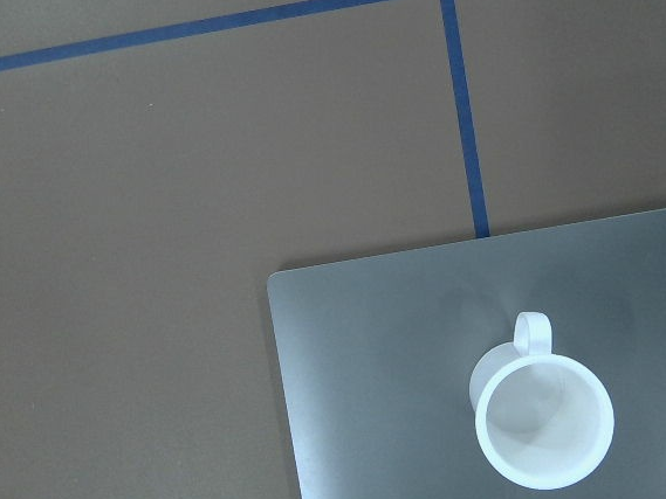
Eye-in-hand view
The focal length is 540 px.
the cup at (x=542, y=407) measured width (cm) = 8
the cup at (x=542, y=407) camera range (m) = 0.37
